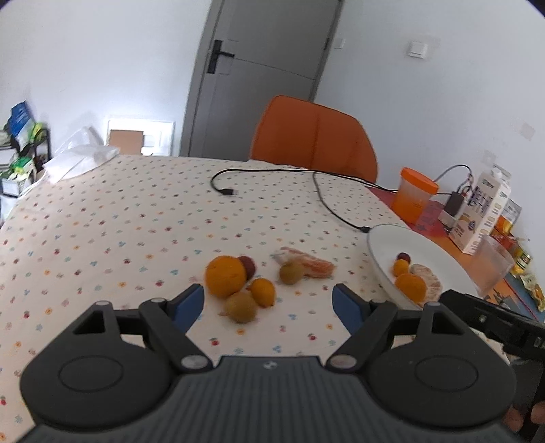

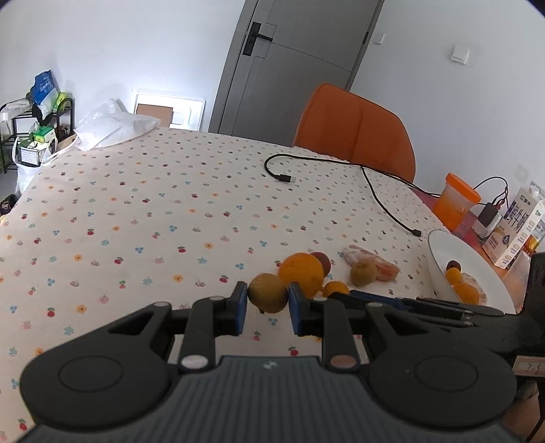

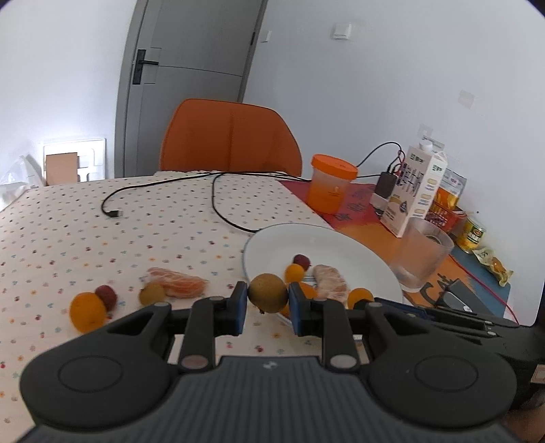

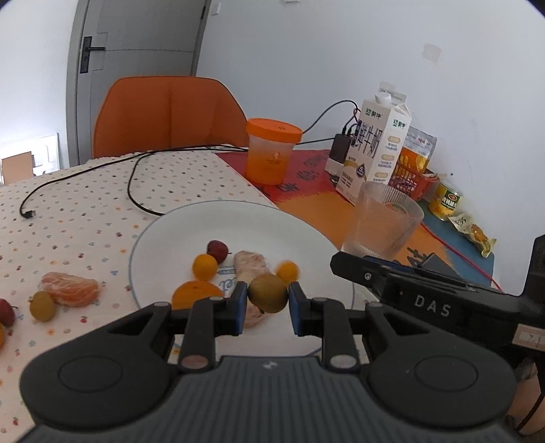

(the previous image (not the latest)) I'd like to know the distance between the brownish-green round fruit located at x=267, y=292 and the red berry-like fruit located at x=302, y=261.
18.8 centimetres
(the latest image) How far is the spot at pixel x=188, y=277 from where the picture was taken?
23.3 centimetres
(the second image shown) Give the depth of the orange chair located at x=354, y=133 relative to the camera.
75.9 centimetres
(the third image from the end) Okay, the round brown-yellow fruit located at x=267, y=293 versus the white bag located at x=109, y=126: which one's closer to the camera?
The round brown-yellow fruit
